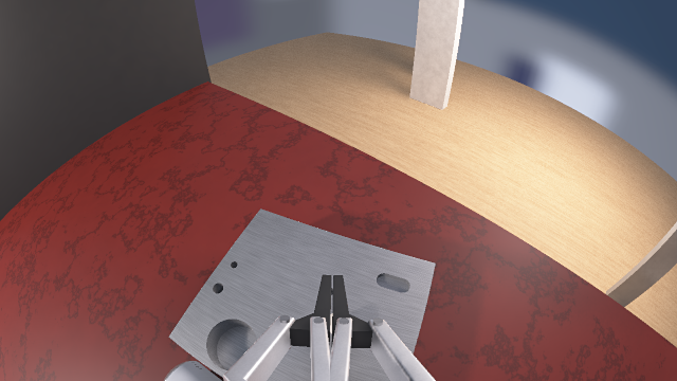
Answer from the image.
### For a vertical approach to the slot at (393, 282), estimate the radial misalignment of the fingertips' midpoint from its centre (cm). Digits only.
5

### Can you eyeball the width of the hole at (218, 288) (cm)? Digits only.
1

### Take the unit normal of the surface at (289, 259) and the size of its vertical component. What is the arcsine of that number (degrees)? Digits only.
90

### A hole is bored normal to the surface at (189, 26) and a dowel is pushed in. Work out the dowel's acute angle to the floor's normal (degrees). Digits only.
90

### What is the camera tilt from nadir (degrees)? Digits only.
46

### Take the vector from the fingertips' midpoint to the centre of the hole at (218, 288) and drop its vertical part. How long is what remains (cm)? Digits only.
10

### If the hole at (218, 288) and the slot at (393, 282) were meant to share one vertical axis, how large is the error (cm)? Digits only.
15

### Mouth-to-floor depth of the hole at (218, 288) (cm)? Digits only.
1

